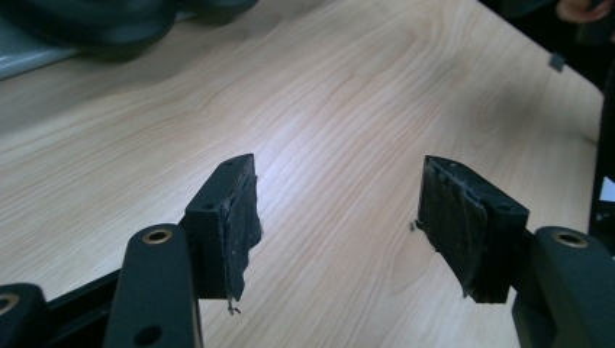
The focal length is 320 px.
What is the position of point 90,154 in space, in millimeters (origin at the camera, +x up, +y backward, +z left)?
(11, -181, 125)

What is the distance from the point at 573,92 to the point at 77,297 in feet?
1.848

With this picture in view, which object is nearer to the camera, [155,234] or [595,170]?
[155,234]

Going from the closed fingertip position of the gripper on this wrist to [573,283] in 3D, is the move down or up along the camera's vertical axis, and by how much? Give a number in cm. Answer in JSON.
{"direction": "down", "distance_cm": 1.7}

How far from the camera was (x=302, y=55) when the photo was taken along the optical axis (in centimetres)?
28.4

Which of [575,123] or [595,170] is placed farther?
[575,123]

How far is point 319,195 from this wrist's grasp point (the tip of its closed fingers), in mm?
105

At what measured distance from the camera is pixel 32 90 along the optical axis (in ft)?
0.619

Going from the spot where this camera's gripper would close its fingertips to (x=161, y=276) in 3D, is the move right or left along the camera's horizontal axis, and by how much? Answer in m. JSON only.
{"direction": "left", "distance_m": 0.037}

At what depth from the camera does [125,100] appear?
205mm

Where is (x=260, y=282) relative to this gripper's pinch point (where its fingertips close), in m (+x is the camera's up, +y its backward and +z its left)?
(-0.058, -0.063, 0.036)

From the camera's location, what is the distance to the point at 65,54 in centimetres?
20.3

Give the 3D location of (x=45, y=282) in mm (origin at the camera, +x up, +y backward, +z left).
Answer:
(-50, -145, 121)

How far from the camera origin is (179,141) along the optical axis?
202 millimetres

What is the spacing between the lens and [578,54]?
45.9 cm

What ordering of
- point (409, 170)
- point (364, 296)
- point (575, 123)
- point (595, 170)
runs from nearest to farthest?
point (364, 296) → point (409, 170) → point (595, 170) → point (575, 123)

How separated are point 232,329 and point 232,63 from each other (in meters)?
0.194

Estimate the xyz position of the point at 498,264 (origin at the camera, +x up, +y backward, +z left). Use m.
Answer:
(-0.021, -0.074, -0.045)

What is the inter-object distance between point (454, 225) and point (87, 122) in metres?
0.207

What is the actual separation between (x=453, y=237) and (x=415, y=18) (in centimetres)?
38.2

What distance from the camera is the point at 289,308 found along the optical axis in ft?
0.566

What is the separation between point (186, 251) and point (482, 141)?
31.2cm

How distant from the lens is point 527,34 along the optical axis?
0.481 meters

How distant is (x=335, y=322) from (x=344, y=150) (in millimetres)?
122

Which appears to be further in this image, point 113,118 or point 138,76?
point 138,76

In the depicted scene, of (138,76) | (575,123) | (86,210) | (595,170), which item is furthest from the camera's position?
(575,123)

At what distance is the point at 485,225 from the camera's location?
7.3cm
